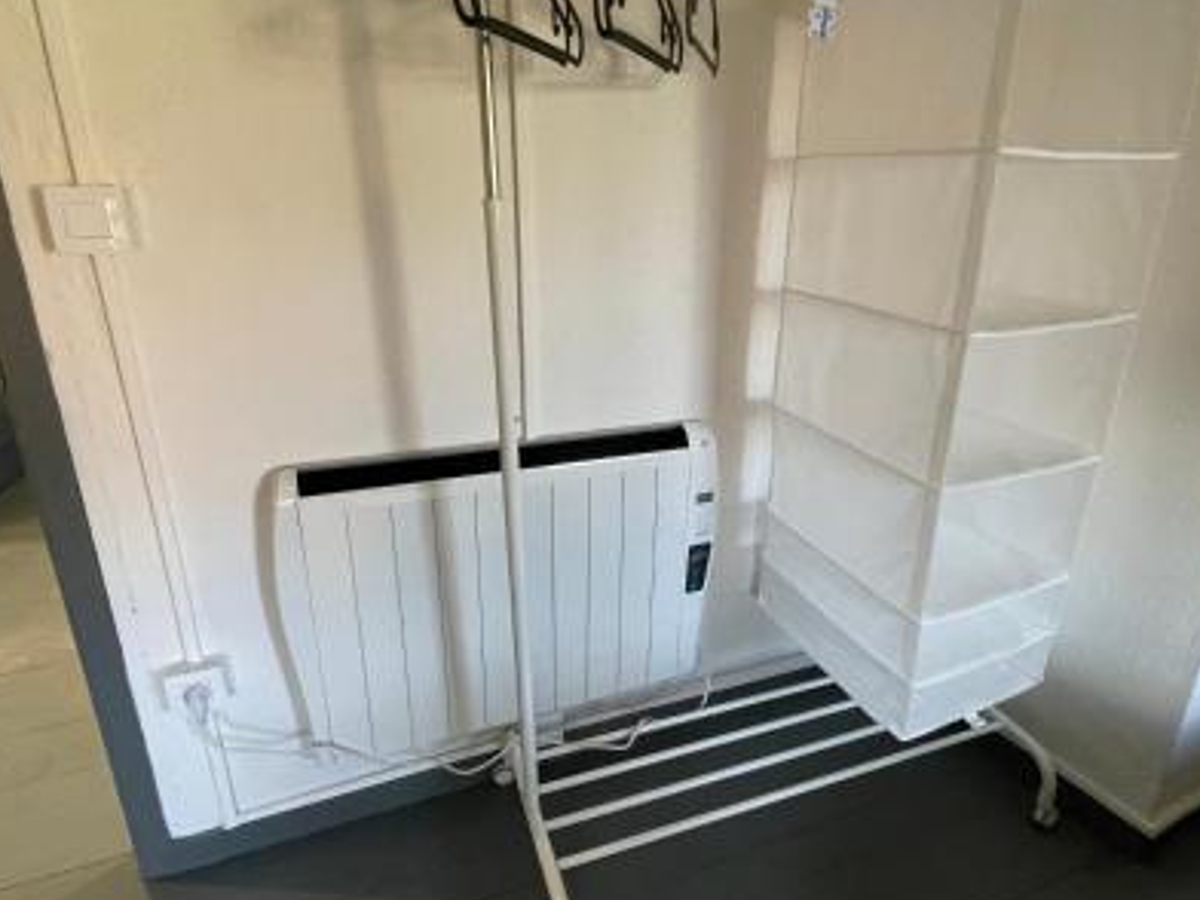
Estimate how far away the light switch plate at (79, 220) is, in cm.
100.7
